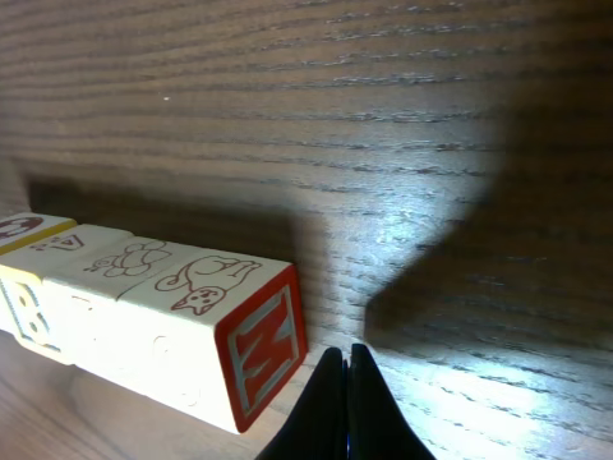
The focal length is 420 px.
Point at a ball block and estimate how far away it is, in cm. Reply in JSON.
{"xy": [216, 339], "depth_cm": 8.3}
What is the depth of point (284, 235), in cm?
10.2
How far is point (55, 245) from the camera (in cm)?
12.5
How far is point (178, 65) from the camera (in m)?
0.097
